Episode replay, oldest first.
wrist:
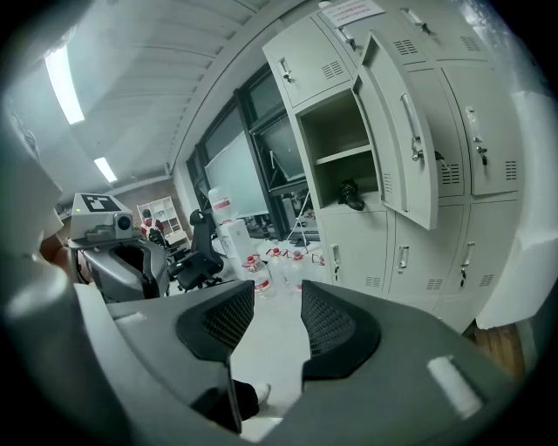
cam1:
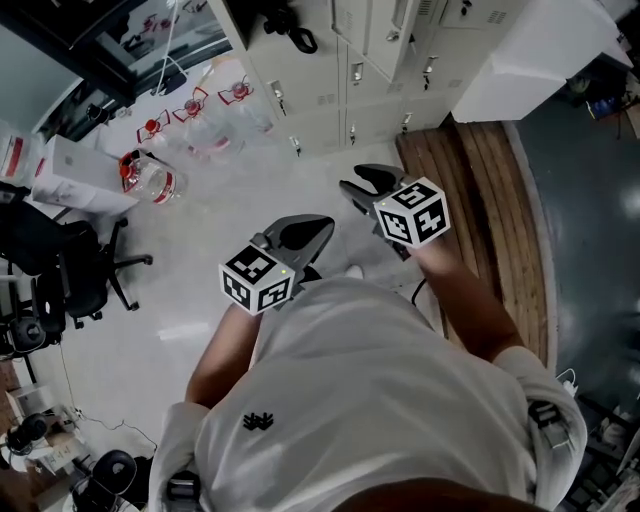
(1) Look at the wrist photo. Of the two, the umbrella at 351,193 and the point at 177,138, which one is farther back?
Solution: point at 177,138
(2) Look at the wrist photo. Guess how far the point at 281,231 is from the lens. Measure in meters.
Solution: 1.75
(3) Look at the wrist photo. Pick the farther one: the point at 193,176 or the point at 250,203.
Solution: point at 193,176
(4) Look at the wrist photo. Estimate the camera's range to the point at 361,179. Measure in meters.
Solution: 0.73
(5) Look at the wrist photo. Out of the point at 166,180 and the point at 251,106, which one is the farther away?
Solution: point at 166,180
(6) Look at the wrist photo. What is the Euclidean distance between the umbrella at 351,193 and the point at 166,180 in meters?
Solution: 4.84
